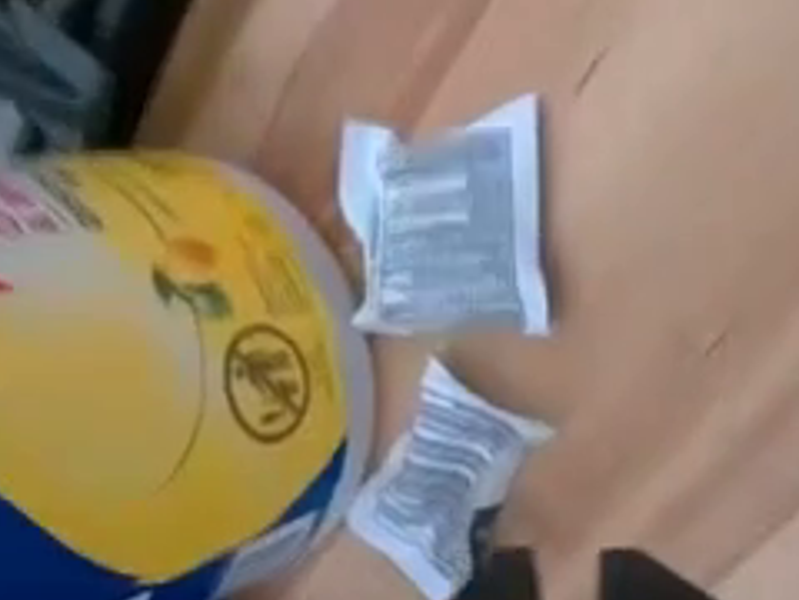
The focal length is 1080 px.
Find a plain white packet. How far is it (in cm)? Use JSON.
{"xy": [441, 195], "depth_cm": 22.1}
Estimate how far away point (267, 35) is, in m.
0.243
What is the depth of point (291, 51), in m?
0.240
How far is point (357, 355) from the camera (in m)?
0.240
